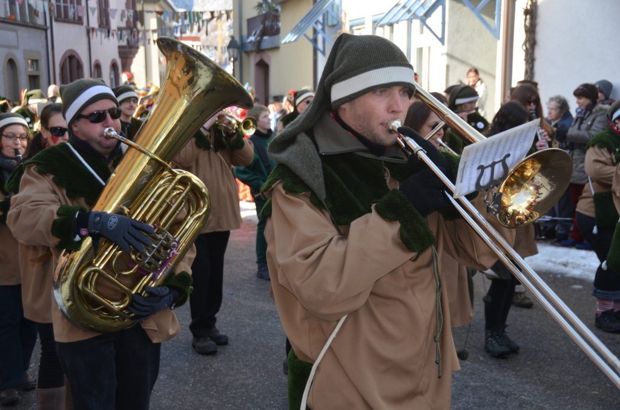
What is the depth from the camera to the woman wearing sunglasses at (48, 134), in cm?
397.3
